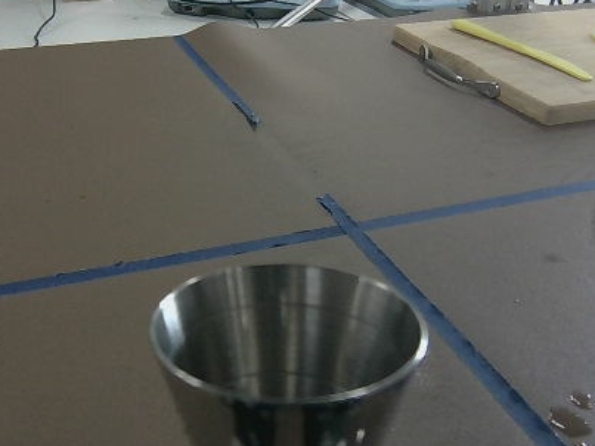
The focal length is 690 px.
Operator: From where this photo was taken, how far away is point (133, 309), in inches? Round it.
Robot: 13
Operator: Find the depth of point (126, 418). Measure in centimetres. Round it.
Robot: 27
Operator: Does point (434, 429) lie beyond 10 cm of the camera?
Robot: Yes
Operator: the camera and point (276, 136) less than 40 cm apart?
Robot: No
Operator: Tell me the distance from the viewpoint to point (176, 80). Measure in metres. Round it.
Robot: 0.60
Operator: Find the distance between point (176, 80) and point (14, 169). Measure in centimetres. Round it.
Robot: 20
